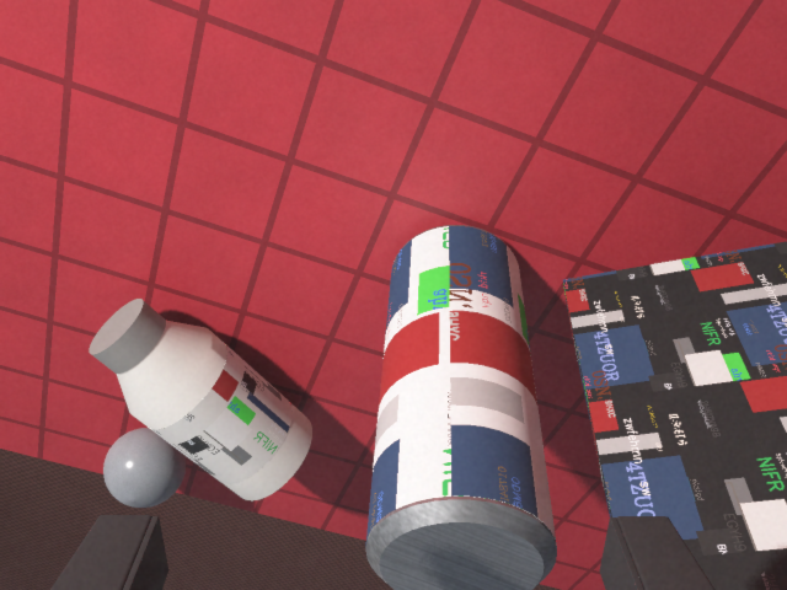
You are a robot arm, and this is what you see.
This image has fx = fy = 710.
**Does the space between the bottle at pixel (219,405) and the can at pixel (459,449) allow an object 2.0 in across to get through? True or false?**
true

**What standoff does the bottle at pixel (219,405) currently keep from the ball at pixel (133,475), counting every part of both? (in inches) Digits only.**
0.9

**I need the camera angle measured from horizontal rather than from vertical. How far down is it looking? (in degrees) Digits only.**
51

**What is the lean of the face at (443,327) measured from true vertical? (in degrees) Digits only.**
0

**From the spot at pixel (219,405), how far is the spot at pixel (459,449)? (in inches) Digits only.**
5.5

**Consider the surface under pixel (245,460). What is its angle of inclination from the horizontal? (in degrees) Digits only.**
23

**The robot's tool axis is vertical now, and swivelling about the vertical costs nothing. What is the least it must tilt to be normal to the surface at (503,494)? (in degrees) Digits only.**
90

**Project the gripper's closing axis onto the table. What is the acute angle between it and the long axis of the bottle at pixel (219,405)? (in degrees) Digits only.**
54

